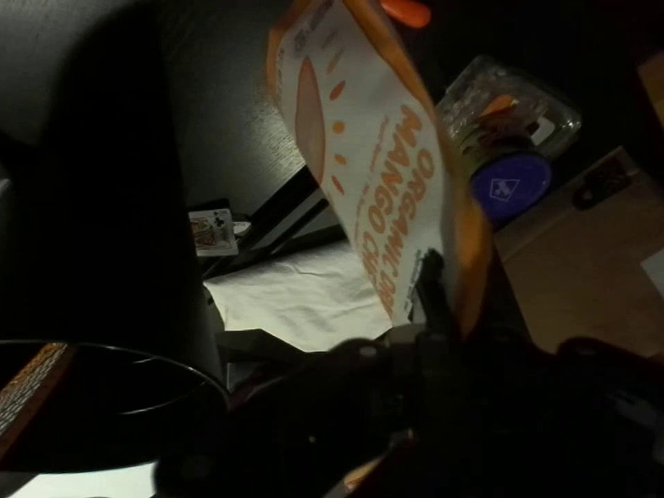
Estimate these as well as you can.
- If I'm looking through this camera, how far away is pixel 467,297 in meters? Tell me briefly.
- Somewhere near 0.148 metres.
- If I'm looking through this camera, how far away is pixel 649,178 in meters? Tell me briefly.
- Somewhere near 0.619 metres.
- If I'm looking through this camera, how far away is pixel 48,95 in meters? Tell me briefly.
- Somewhere near 0.510 metres.
- If I'm looking through this camera, how far away is pixel 231,74 in meters? Tell me briefly.
- Somewhere near 0.517 metres.
- If I'm looking through this camera, how far away is pixel 577,124 in meters? Tell me briefly.
- Somewhere near 0.524 metres.
- If I'm looking through this camera, how far away is pixel 30,127 in meters? Tell me briefly.
- Somewhere near 0.535 metres.
- What's the depth to pixel 497,157 in meters? Tell me briefly.
- Estimated at 0.475 metres.
- how far between pixel 231,74 and pixel 497,157
In meters, please. Tell me briefly.
- Around 0.276 metres, point to point.
